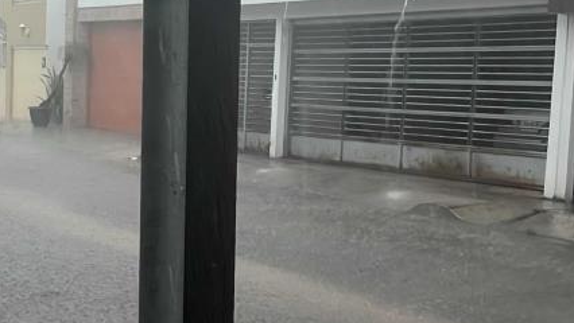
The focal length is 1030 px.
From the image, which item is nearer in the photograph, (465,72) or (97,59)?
(465,72)

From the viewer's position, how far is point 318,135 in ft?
51.2

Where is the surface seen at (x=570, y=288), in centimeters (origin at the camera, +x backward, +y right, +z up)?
(-782, 206, -93)

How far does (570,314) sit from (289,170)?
8.09 metres

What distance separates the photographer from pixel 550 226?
10.5m

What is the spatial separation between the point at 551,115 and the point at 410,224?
2.63 meters

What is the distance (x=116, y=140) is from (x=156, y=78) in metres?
15.5

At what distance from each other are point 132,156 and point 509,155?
5119 millimetres

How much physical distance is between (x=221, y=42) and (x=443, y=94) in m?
12.1

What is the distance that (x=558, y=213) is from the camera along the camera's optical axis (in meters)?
11.3

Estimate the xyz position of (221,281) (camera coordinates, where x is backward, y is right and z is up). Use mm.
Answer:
(-1988, -126, -232)

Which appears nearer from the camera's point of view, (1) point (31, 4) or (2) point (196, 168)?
(2) point (196, 168)

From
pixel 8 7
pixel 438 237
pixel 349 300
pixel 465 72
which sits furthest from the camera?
pixel 8 7

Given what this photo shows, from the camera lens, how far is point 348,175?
14.1 m

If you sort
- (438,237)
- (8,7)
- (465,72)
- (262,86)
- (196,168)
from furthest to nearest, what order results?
(8,7), (262,86), (465,72), (438,237), (196,168)

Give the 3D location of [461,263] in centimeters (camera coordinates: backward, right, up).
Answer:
(-861, 141, -83)

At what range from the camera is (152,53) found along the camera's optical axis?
1.95 m

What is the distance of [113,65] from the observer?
1864 cm

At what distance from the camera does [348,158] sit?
1514 centimetres

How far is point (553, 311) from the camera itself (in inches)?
278

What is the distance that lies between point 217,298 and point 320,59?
1372cm

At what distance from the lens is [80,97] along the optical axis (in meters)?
19.5

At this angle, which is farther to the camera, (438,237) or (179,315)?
(438,237)
